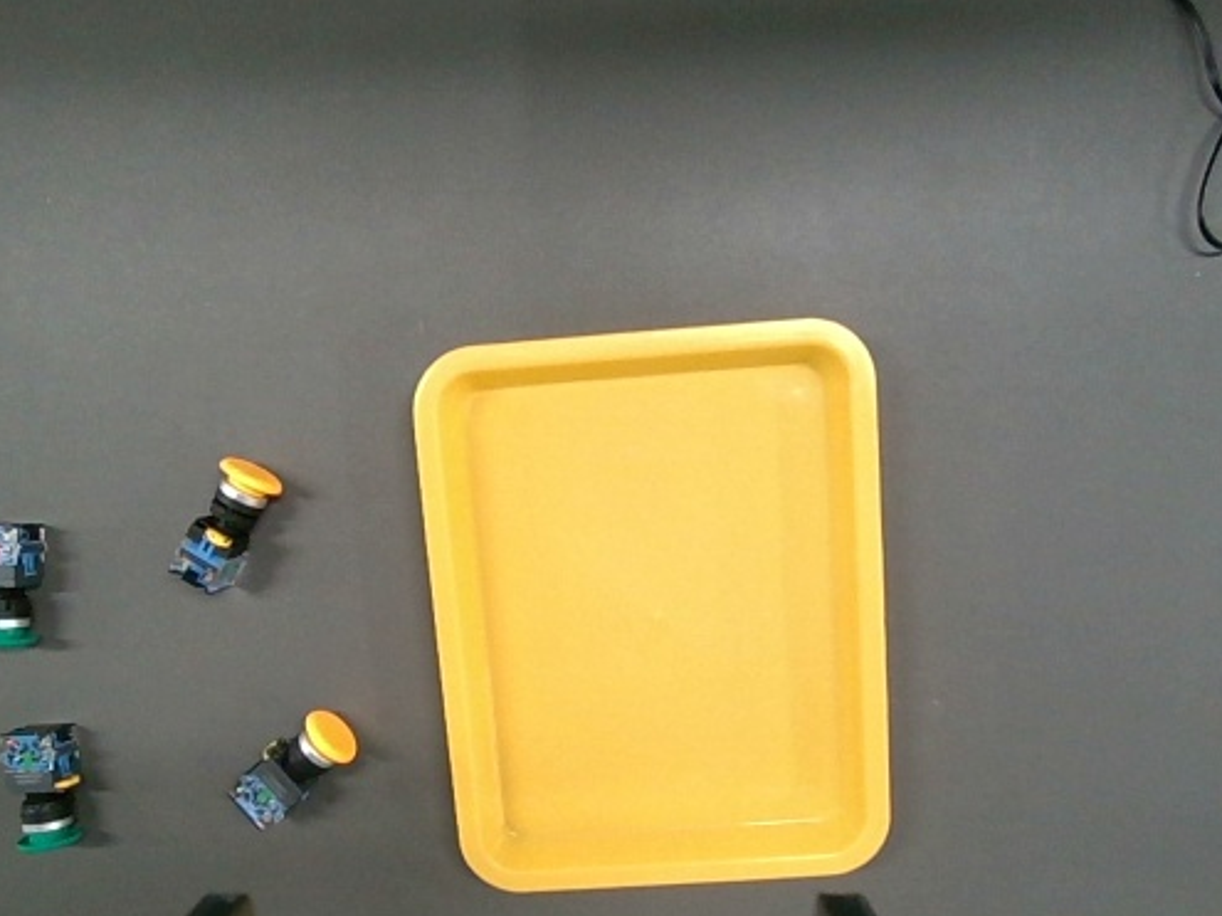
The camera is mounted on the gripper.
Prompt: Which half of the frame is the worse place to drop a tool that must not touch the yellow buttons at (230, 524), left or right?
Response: left

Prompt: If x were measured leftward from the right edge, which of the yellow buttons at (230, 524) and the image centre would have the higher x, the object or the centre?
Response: the object

